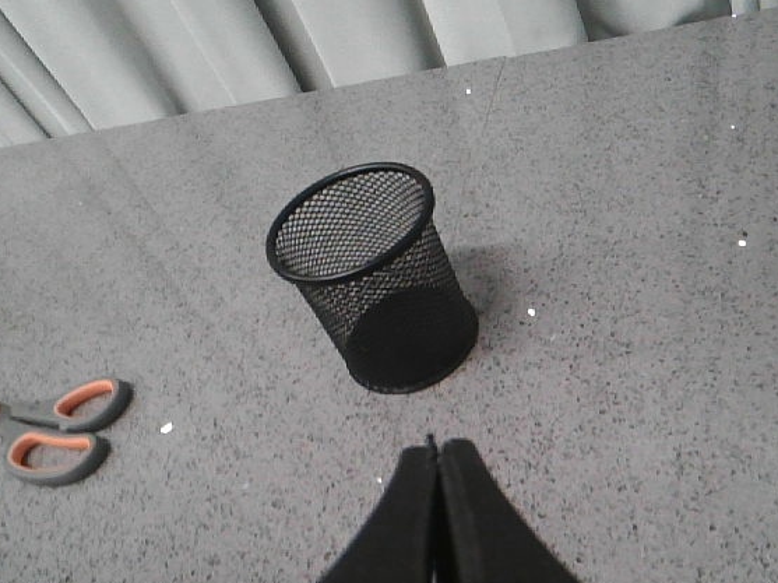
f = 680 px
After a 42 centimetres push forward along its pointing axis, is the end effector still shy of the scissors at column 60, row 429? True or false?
False.
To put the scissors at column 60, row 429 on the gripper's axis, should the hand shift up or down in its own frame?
Down.
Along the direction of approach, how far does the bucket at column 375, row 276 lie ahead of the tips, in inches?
8.0 inches.
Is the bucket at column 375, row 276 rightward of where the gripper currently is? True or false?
False.
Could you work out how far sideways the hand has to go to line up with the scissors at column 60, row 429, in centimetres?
24.0 centimetres to the left.
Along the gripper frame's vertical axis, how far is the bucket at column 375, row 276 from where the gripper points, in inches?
1.0 inches down.
